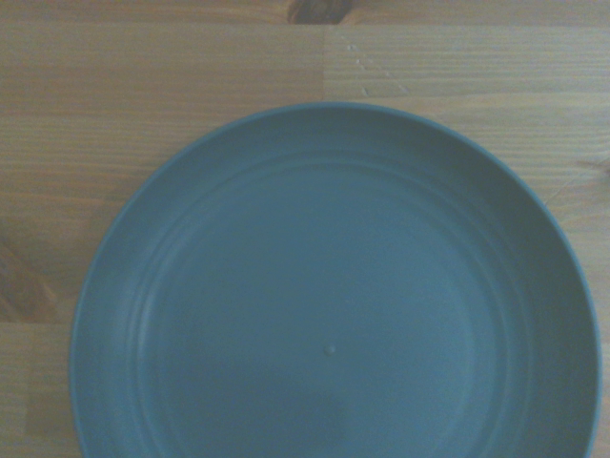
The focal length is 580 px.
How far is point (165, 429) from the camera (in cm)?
24.0
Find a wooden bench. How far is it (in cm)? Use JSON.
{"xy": [143, 85], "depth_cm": 27.1}
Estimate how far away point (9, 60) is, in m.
0.273
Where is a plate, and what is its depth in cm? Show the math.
Pixel: (334, 295)
Edges: (85, 281), (584, 281)
Apparent span = 584 - 85 = 499 px
Physical span ~ 19.8 cm
Distance = focal length * physical span / apparent span = 580 * 19.8 / 499 = 23.0 cm
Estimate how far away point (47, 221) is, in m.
0.260
